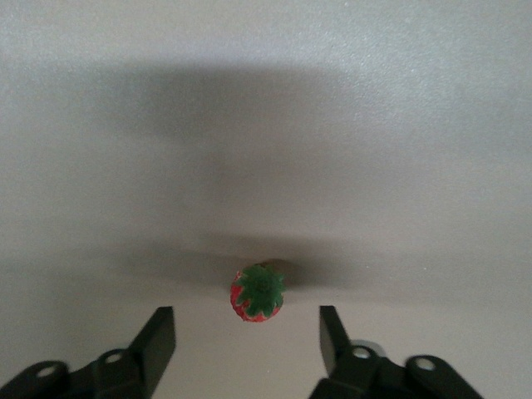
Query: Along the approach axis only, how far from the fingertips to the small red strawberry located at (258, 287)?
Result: 14 mm
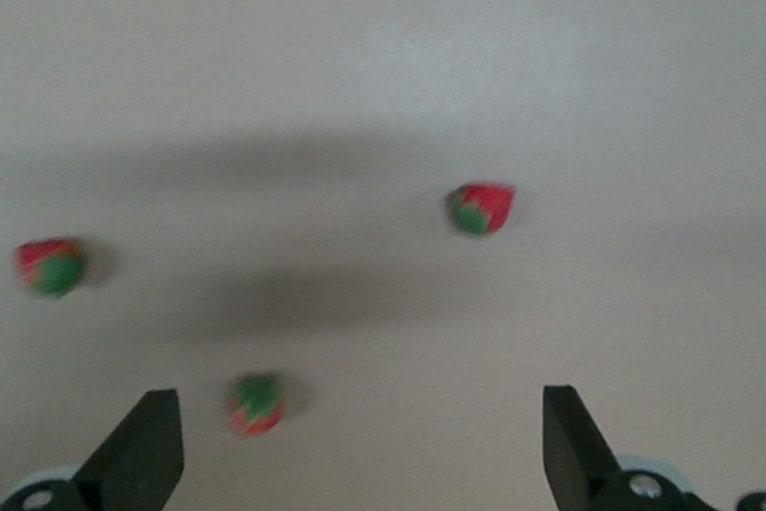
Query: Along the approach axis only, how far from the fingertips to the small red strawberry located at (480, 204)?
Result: 191 mm
